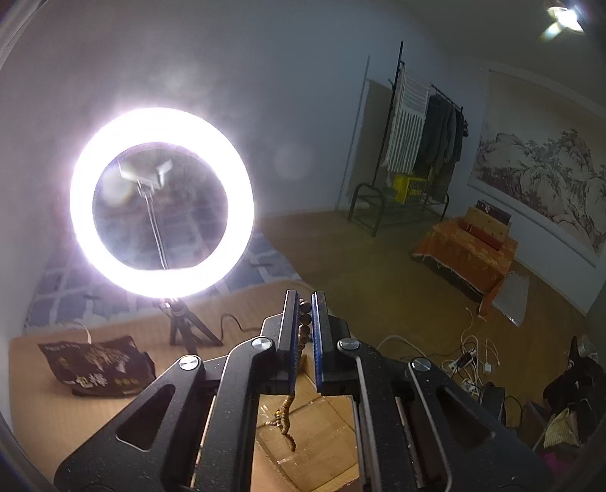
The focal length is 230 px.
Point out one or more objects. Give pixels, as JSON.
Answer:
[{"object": "long brown bead necklace", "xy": [305, 326]}]

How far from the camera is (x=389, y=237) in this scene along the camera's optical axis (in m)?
1.925

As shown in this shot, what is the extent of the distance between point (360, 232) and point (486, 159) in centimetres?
217.4

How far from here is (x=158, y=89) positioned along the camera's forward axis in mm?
981

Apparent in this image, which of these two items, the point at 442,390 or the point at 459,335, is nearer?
the point at 442,390

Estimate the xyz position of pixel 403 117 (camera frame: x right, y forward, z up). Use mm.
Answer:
(828, 1603, 997)

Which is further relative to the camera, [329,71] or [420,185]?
[420,185]

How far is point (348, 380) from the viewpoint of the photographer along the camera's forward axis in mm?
66

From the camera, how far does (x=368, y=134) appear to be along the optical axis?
2.029m

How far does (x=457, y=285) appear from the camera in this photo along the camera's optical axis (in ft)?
4.571

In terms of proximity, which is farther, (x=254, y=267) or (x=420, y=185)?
(x=420, y=185)

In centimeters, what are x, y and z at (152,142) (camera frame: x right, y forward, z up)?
(-15.8, 19.2, 10.1)

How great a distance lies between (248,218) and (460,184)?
10.778ft

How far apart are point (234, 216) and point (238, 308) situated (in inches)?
15.07

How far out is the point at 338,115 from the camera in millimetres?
1772

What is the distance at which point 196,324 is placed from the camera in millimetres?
381

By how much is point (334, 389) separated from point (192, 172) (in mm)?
244

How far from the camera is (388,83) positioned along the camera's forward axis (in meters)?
1.836
